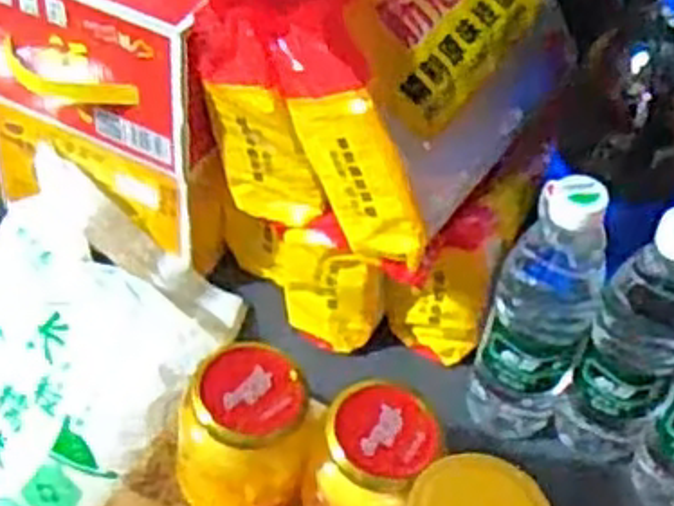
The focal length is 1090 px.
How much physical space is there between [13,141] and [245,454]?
0.36m

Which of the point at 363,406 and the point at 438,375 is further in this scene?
the point at 438,375

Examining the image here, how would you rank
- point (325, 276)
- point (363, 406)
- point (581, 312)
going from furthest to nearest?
point (325, 276)
point (581, 312)
point (363, 406)

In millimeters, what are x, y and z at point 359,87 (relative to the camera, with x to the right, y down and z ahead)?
(13, -102, 680)

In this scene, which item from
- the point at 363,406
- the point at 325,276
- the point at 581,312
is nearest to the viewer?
the point at 363,406

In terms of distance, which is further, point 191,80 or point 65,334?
point 65,334

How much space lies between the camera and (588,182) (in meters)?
0.68

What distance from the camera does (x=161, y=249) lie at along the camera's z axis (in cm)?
85.7

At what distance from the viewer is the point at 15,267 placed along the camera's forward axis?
85.7 centimetres

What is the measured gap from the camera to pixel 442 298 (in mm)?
819

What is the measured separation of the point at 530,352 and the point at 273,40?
0.885 ft

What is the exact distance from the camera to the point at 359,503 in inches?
26.14

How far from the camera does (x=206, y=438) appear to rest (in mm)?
663

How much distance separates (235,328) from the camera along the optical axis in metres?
0.85

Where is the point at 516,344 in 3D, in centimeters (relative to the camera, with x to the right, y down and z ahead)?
(12.0, 6.2, 74.9)

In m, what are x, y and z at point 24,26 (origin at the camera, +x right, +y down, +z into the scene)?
(-0.225, -0.163, 0.770)

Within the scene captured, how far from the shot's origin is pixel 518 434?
0.83 meters

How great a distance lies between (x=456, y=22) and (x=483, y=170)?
104 mm

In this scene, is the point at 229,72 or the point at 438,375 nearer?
the point at 229,72

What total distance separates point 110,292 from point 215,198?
0.13m

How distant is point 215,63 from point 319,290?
0.20 metres

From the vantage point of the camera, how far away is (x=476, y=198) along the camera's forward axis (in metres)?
0.78

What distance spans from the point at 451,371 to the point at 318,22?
313 mm
